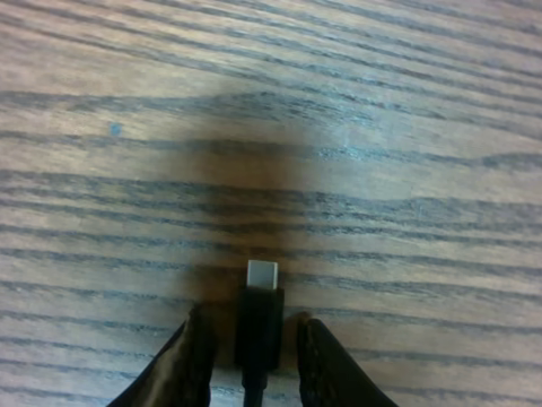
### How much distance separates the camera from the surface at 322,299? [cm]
The depth is 10.0cm.

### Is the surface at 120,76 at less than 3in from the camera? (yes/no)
no

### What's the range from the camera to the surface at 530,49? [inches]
3.8in.

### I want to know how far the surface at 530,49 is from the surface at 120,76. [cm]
Approximately 10.9cm.

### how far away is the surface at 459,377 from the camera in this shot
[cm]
It's about 10.2cm away.

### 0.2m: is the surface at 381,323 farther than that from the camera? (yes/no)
no

